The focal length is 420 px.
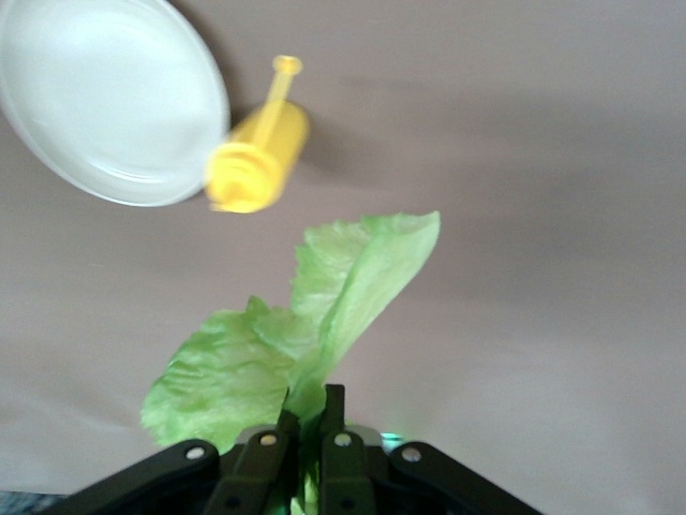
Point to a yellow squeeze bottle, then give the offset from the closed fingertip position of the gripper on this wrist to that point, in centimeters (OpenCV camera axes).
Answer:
[256,161], offset (-4.7, -12.3, 10.6)

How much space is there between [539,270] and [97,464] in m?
0.763

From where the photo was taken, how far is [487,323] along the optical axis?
49.8cm

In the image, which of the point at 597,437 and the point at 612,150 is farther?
the point at 597,437

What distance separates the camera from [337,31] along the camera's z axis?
33.6 centimetres

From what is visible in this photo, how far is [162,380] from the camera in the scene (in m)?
0.159

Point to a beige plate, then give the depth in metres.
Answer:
(108, 97), 0.366 metres

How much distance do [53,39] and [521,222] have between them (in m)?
0.455

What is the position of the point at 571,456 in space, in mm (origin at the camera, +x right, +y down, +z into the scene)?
(351, 306, 638)

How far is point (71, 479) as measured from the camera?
0.731 m

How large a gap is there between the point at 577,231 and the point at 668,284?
0.137 m

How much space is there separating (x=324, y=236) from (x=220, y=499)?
9.7 cm

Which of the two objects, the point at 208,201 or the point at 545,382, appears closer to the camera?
the point at 208,201

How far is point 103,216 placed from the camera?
1.442 ft

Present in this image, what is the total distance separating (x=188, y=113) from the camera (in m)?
0.365

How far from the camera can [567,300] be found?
18.70 inches

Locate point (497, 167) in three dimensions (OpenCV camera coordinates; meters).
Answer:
(0.144, -0.087, 0.393)

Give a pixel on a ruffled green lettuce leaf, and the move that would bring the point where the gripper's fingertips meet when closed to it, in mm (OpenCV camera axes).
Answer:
(322, 322), offset (2, -35, -4)

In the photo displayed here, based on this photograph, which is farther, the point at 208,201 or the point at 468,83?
the point at 208,201

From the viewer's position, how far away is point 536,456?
0.640 m
